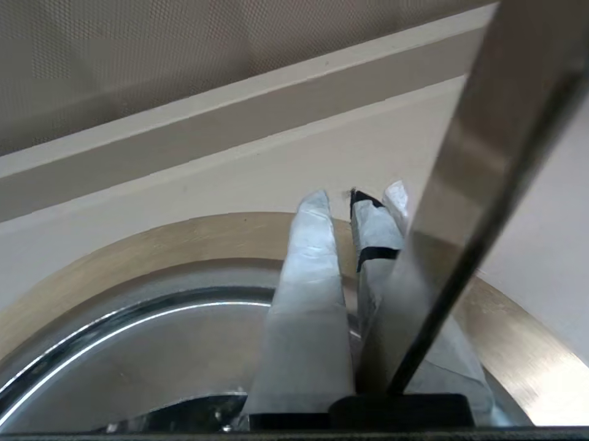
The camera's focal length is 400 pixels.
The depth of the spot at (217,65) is 211 mm.
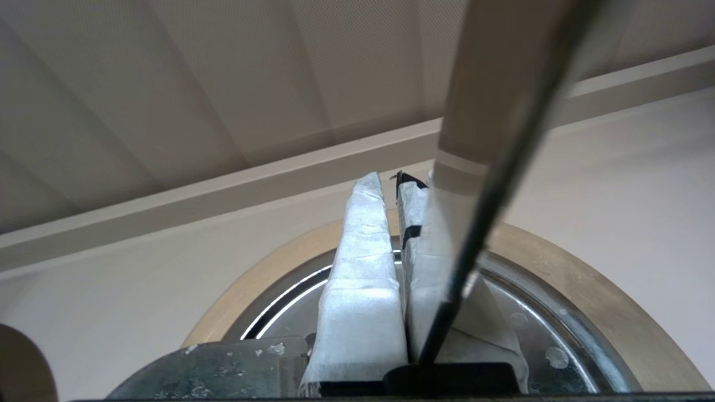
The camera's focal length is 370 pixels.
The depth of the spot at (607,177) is 265 mm.
